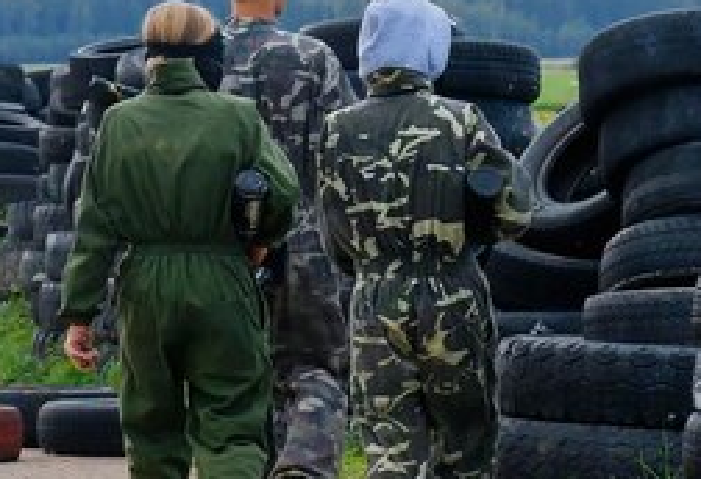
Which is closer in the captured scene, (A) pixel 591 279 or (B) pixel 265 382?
(B) pixel 265 382

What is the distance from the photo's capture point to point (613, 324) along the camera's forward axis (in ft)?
39.9

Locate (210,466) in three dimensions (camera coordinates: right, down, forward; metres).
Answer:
(-0.44, 0.70, 10.47)

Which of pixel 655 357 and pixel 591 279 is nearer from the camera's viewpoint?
pixel 655 357

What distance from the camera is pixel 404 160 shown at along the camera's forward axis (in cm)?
1005

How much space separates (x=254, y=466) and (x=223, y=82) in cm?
147

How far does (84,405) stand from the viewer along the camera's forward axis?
16169 mm

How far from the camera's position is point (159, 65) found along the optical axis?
10.6 metres

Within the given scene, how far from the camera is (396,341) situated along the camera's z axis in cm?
1003

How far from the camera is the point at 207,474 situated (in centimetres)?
1044

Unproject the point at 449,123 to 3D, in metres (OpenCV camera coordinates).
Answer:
(0.29, -0.34, 10.10)

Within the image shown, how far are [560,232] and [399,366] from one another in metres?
4.68

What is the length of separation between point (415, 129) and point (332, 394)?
4.89 ft

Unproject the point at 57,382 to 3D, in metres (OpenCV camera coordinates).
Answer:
(-1.70, 0.83, 19.49)

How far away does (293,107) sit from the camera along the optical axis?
37.1 feet

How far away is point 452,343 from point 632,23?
4.32m

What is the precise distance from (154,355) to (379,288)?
33.1 inches

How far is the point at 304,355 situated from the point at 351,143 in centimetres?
141

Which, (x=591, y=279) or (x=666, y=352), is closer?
(x=666, y=352)

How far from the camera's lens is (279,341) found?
11.4 metres

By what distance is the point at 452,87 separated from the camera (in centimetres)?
1601
